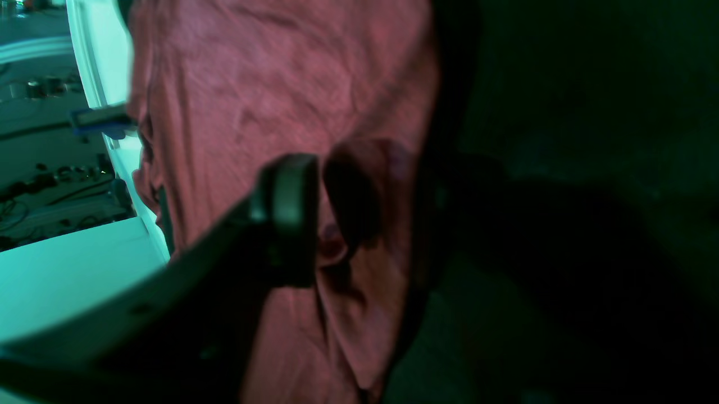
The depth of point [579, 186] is 7.9 cm.
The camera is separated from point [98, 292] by 82.1 cm.
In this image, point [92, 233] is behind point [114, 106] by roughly 57.4 cm.
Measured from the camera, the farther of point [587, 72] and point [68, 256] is point [68, 256].
